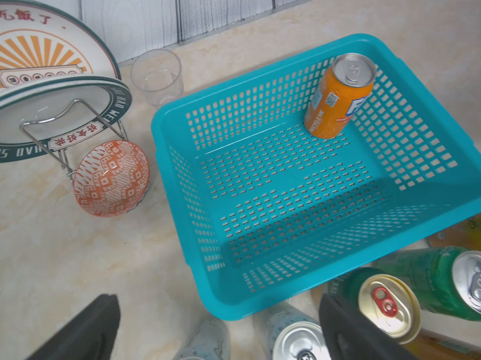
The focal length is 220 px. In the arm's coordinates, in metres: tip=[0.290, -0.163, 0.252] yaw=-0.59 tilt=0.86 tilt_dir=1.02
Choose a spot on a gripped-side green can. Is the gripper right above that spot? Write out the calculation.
Gripped-side green can: at (462, 284)
Going straight down, the gripper lands at: (220, 283)
Offset right in the picture: about 0.227 m
Offset up in the picture: about -0.001 m
Picture right, in the arm's axes = (cos(yaw), sin(yaw)) = (cos(-0.59), sin(-0.59)) = (0.831, -0.556)
Picture up, in the arm's axes = (-sin(yaw), cos(yaw)) = (0.556, 0.831)
Move = offset right * picture right + offset up * picture up = 0.227 * (0.831, -0.556) + (-0.001) * (0.556, 0.831) = (0.188, -0.127) m
Goal = tip + move = (0.290, -0.163) + (0.188, -0.127) = (0.478, -0.290) m
Length of the move = sqrt(0.188^2 + (-0.127)^2) = 0.227 m
Lined up (within 0.02 m)? 0.227 >= 0.02, so no
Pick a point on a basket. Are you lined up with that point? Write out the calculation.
Basket: at (290, 206)
Going straight down, the gripper lands at: (220, 283)
Offset right in the picture: about 0.111 m
Offset up in the picture: about 0.100 m
Picture right, in the arm's axes = (cos(yaw), sin(yaw)) = (cos(-0.59), sin(-0.59)) = (0.831, -0.556)
Picture up, in the arm's axes = (-sin(yaw), cos(yaw)) = (0.556, 0.831)
Move = offset right * picture right + offset up * picture up = 0.111 * (0.831, -0.556) + 0.100 * (0.556, 0.831) = (0.148, 0.021) m
Goal = tip + move = (0.290, -0.163) + (0.148, 0.021) = (0.438, -0.142) m
Length of the move = sqrt(0.148^2 + 0.021^2) = 0.149 m
Lined up (within 0.02 m)? 0.149 >= 0.02, so no
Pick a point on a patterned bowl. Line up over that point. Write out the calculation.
Patterned bowl: at (112, 175)
Going straight down, the gripper lands at: (220, 283)
Offset right in the picture: about -0.182 m
Offset up in the picture: about 0.155 m
Picture right, in the arm's axes = (cos(yaw), sin(yaw)) = (cos(-0.59), sin(-0.59)) = (0.831, -0.556)
Picture up, in the arm's axes = (-sin(yaw), cos(yaw)) = (0.556, 0.831)
Move = offset right * picture right + offset up * picture up = -0.182 * (0.831, -0.556) + 0.155 * (0.556, 0.831) = (-0.065, 0.230) m
Goal = tip + move = (0.290, -0.163) + (-0.065, 0.230) = (0.225, 0.067) m
Length of the move = sqrt((-0.065)^2 + 0.230^2) = 0.239 m
Lined up before moving (within 0.02 m)? 0.239 >= 0.02, so no
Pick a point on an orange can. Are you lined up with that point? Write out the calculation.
Orange can: at (347, 81)
Going straight down, the gripper lands at: (220, 283)
Offset right in the picture: about 0.167 m
Offset up in the picture: about 0.221 m
Picture right, in the arm's axes = (cos(yaw), sin(yaw)) = (cos(-0.59), sin(-0.59)) = (0.831, -0.556)
Picture up, in the arm's axes = (-sin(yaw), cos(yaw)) = (0.556, 0.831)
Move = offset right * picture right + offset up * picture up = 0.167 * (0.831, -0.556) + 0.221 * (0.556, 0.831) = (0.262, 0.091) m
Goal = tip + move = (0.290, -0.163) + (0.262, 0.091) = (0.552, -0.072) m
Length of the move = sqrt(0.262^2 + 0.091^2) = 0.277 m
Lined up (within 0.02 m)? 0.277 >= 0.02, so no
